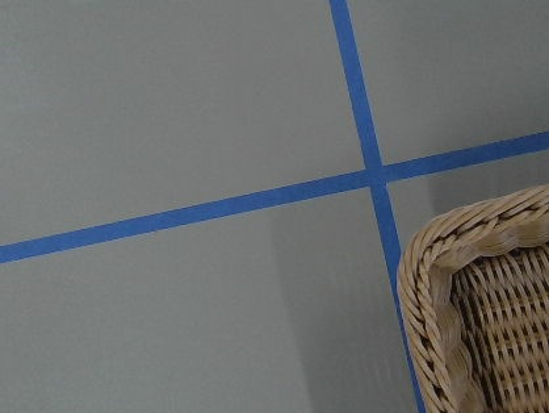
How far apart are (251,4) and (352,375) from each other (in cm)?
22.6

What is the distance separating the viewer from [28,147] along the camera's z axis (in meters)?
0.361

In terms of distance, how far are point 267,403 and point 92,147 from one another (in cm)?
18.3

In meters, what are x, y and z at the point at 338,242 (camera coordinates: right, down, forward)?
(0.037, 0.021, 0.361)

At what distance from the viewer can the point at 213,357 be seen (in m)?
0.363

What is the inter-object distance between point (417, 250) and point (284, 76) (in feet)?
0.435

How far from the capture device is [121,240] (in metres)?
0.362

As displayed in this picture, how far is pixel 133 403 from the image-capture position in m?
0.364

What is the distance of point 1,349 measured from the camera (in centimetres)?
36.4

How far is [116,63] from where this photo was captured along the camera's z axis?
0.360m

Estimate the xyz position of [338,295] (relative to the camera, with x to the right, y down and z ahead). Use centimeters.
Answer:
(3.7, 5.2, 36.2)

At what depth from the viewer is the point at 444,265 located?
1.034ft

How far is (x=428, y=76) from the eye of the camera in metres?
0.359

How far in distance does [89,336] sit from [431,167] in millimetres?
225

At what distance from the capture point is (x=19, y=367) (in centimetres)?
36.4

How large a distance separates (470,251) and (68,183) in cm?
23.1

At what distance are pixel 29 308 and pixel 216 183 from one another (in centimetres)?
13.4

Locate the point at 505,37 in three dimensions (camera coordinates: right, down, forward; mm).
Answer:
(135, -99, 358)
